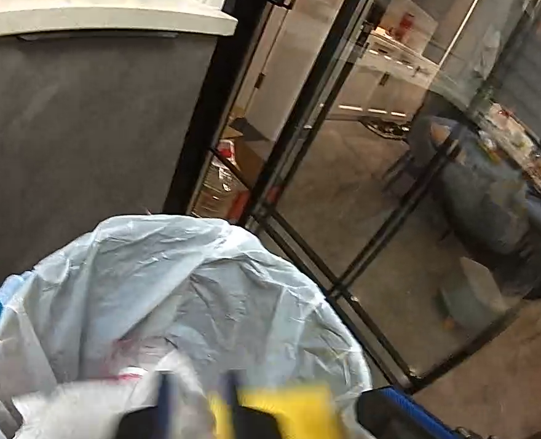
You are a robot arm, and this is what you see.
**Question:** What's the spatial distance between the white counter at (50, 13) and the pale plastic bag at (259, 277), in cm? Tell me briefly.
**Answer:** approx 49.4 centimeters

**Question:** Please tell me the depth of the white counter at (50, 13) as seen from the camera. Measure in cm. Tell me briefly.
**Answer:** I'd estimate 43.6 centimeters.

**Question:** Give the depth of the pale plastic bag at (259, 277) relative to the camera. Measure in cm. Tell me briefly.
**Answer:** 29.3 centimeters, roughly.

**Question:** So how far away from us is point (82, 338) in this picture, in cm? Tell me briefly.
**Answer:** About 27.7 centimeters.

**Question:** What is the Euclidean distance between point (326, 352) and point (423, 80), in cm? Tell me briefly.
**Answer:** Looks like 47.9 centimeters.

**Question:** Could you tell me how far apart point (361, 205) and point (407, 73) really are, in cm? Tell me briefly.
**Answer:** About 25.5 centimeters apart.

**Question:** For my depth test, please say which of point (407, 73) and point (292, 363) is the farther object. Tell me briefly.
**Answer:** Point (407, 73) lies farther out.

